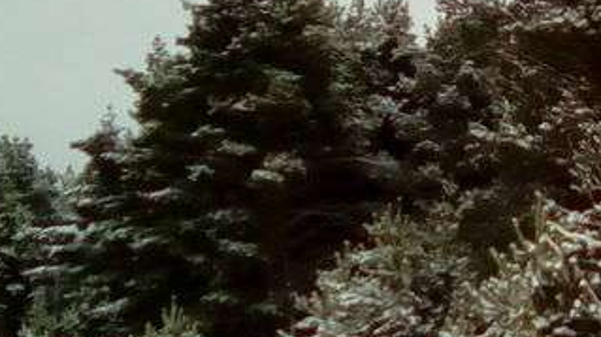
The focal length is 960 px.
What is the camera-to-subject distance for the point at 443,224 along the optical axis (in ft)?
56.5

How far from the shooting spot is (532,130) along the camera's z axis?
62.0 ft

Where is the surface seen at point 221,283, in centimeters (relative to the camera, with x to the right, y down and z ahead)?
(-212, 312, 2630)

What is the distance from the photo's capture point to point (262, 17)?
2881 cm

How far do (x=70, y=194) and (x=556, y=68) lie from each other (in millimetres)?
22753

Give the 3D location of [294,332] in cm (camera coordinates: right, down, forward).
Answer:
(-14, 428, 2509)

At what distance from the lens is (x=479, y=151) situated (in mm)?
25412

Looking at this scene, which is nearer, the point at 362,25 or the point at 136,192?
the point at 136,192

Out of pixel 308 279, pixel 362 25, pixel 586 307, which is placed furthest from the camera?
pixel 362 25

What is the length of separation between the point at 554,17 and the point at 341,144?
12.2 metres

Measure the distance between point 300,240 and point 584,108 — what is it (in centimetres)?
1209

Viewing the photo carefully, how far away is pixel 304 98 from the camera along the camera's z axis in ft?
90.8

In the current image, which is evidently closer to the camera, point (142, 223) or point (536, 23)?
point (536, 23)

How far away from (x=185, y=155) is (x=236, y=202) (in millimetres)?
2593

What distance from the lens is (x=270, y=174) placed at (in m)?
25.4

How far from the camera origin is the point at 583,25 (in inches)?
685

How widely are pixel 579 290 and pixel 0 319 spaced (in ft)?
110

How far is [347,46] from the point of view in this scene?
31.1 m

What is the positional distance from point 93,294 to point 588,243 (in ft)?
81.7

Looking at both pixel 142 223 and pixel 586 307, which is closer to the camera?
pixel 586 307

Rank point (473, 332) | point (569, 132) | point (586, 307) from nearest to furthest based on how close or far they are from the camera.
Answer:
1. point (586, 307)
2. point (473, 332)
3. point (569, 132)

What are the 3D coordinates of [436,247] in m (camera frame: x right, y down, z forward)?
(2.38, 1.39, 16.66)

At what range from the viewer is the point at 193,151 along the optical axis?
96.7 feet
